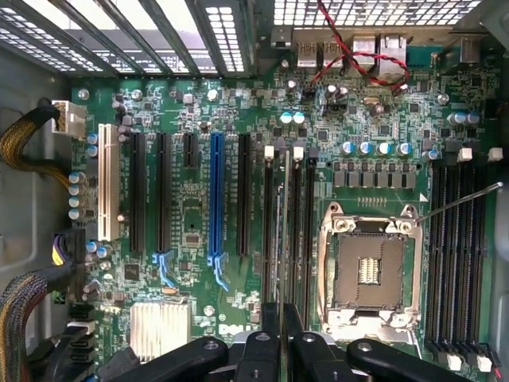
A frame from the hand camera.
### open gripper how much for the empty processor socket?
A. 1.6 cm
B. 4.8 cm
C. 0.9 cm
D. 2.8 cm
B.

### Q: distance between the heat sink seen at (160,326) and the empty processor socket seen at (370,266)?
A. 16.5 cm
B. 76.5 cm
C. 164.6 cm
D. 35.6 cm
A.

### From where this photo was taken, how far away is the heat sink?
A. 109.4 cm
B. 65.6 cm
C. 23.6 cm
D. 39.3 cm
C.

